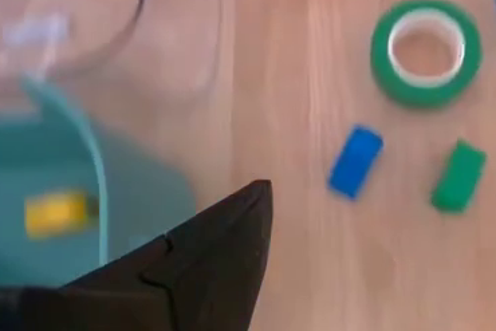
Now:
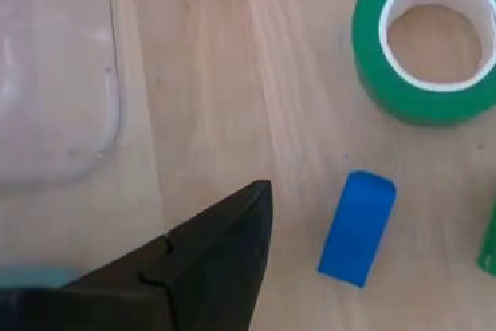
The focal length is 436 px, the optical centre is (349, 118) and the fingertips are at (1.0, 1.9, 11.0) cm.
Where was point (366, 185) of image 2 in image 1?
[365, 137]
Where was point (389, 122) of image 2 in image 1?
[385, 99]
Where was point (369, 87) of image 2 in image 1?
[376, 76]
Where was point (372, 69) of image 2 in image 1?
[380, 64]
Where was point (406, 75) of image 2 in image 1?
[401, 72]
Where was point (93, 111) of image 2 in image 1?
[196, 64]
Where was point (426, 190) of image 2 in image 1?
[402, 146]
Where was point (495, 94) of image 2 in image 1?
[453, 92]
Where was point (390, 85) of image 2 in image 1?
[390, 76]
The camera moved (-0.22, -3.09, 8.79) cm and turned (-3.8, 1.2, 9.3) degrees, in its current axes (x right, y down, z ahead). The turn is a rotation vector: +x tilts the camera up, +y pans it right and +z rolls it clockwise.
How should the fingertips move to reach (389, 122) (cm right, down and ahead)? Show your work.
Match in image 1: (385, 99)
Lens distortion: small
Corrected for the turn = (385, 99) rotated by (3.8, -1.2, -9.3) degrees = (370, 65)
Disparity in y = 65 - 122 = -57 px
Pixels from centre = 65 - 118 = -53 px
Depth = (focal length * move down - pixels from centre * move ahead) / disparity = (436 * (-3.09) - (-53) * 8.79) / (-57) = (-1347.24 - (-465.87)) / (-57) = -881.37 / (-57) = 15.5 cm
Right of the camera = (x - centre x) * depth / focal length = (389 - 349) * 15.5 / 436 = 1.4 cm
Down from the camera = (y - centre y) * depth / focal length = (122 - 118) * 15.5 / 436 = 0.1 cm
Offset = (right, down, depth) - fingertips = (1.4, 0.1, 15.5) - (1.0, 1.9, 11.0) = (0.4, -1.8, 4.5) cm
Between the fingers? no
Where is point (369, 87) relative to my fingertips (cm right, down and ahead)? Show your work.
Match in image 1: (376, 76)
Lens distortion: small
Corrected for the turn = (376, 76) rotated by (3.8, -1.2, -9.3) degrees = (358, 44)
Disparity in y = 44 - 87 = -43 px
Pixels from centre = 44 - 118 = -74 px
Depth = (focal length * move down - pixels from centre * move ahead) / disparity = (436 * (-3.09) - (-74) * 8.79) / (-43) = (-1347.24 - (-650.46)) / (-43) = -696.78 / (-43) = 16.2 cm
Right of the camera = (x - centre x) * depth / focal length = (369 - 349) * 16.2 / 436 = 0.7 cm
Down from the camera = (y - centre y) * depth / focal length = (87 - 118) * 16.2 / 436 = -1.2 cm
Offset = (right, down, depth) - fingertips = (0.7, -1.2, 16.2) - (1.0, 1.9, 11.0) = (-0.3, -3.1, 5.2) cm
Between the fingers? no
